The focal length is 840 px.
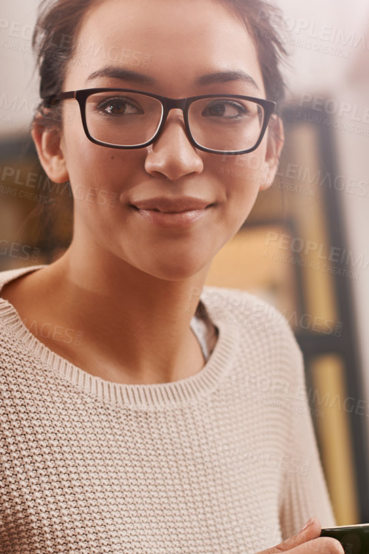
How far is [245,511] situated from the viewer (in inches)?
30.9

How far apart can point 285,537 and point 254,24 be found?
521 mm

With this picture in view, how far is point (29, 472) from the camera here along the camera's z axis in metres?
0.68

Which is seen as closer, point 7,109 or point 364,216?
point 7,109

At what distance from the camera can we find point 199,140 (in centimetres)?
73

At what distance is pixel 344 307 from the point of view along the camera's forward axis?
3.62m

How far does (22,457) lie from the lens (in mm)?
679

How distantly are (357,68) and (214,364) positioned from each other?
97.8 inches

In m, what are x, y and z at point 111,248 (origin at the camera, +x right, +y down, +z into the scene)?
(-0.07, -0.03, 0.77)

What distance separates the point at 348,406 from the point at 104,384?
2949mm

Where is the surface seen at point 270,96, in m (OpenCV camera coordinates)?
(0.08, -0.17, 0.82)

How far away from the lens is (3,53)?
1124 millimetres

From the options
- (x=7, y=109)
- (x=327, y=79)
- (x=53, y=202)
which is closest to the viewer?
(x=53, y=202)

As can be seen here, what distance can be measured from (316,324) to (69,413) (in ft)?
9.84

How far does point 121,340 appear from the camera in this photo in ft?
2.62

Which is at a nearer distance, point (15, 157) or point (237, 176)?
point (237, 176)

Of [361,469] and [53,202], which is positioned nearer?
[53,202]

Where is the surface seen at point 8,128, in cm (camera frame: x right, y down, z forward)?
(-39, -32, 187)

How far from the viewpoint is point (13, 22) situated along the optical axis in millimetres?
1094

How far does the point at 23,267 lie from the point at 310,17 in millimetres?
2078

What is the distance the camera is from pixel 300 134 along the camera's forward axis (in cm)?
368

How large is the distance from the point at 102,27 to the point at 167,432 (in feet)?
1.19

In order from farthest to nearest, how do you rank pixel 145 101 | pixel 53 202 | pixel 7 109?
1. pixel 7 109
2. pixel 53 202
3. pixel 145 101
